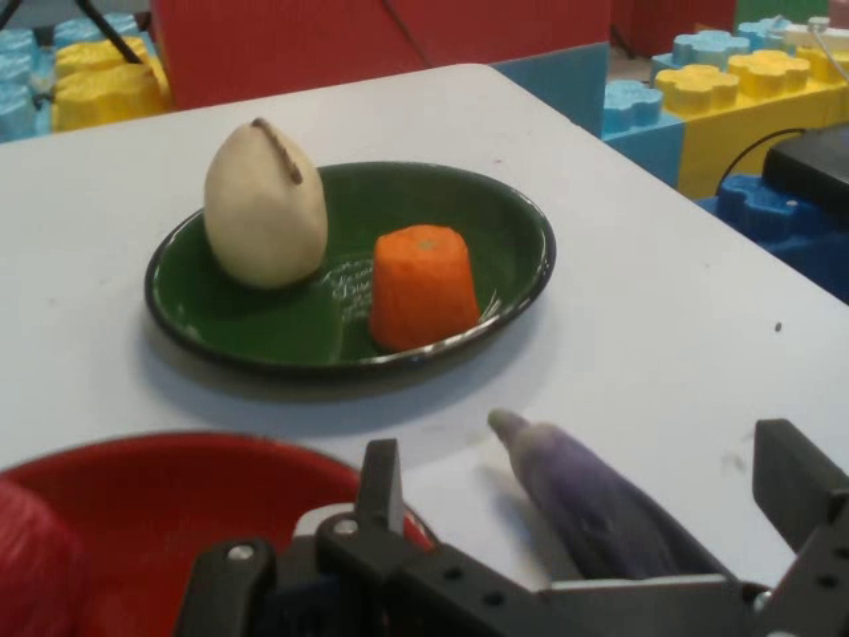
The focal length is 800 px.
Suppose someone rolled the orange toy fruit at pixel (422, 285) directly at the eggplant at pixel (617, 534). Would it head toward the left or right of the photo?
=> right
To crop this photo so the eggplant is cut out but the orange toy fruit at pixel (422, 285) stays in, which side should be trimmed: right or left?
=> right
Would the pale pear need a longer hook than the eggplant to pull it in to the camera?
=> yes
When adding a border on one side to centre the pale pear, which side gets the border, right or left?
=> left
